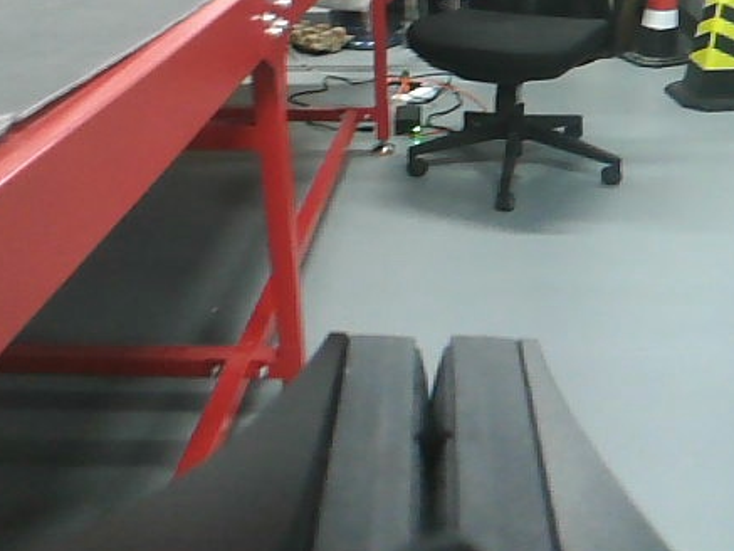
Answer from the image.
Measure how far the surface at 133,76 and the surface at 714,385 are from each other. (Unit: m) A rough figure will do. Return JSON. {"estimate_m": 1.2}
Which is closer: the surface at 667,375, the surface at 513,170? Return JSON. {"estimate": "surface at 667,375"}
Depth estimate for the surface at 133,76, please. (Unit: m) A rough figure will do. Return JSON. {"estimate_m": 0.7}
